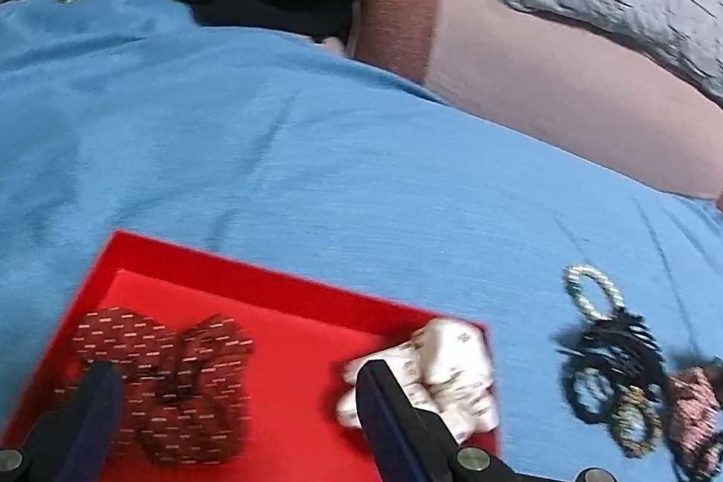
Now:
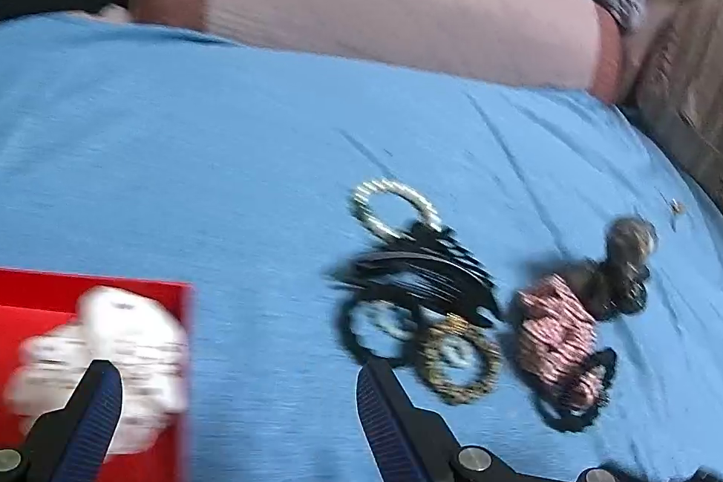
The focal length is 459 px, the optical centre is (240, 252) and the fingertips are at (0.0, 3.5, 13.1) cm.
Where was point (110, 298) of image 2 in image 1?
[454, 327]
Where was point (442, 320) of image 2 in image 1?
[628, 390]
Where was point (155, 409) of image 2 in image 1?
[476, 428]
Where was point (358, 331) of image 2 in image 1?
[578, 390]
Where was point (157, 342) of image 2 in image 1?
[484, 373]
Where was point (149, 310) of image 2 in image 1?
[476, 343]
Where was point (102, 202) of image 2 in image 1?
[378, 236]
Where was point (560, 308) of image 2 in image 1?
[700, 393]
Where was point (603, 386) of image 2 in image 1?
[718, 460]
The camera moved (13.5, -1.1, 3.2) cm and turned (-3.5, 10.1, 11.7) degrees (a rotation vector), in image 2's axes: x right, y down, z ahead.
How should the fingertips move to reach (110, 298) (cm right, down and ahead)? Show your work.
Same point in image 1: (454, 327)
Lens distortion: too large to triangulate
Depth by eye ≈ 19.9 cm
Right of the camera ≈ -5.8 cm
Down from the camera ≈ 2.0 cm
Offset = (right, down, depth) - fingertips = (-5.8, 2.0, 19.9) - (0.0, 3.5, 13.1) = (-5.8, -1.5, 6.8) cm
Is that point where the fingertips would close? no
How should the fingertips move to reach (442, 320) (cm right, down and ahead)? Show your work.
Same point in image 1: (628, 390)
Lens distortion: too large to triangulate
Depth by eye ≈ 26.5 cm
Right of the camera ≈ 12.6 cm
Down from the camera ≈ 4.2 cm
Offset = (right, down, depth) - fingertips = (12.6, 4.2, 26.5) - (0.0, 3.5, 13.1) = (12.6, 0.7, 13.4) cm
Is that point where the fingertips would close? no
